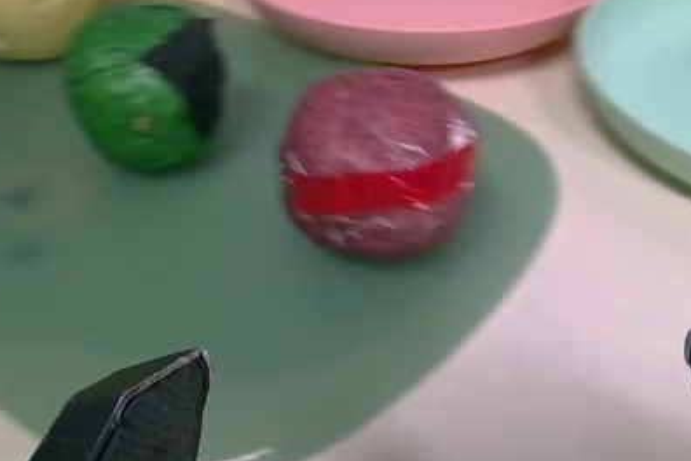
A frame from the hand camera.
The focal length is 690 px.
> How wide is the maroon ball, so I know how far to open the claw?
57 millimeters
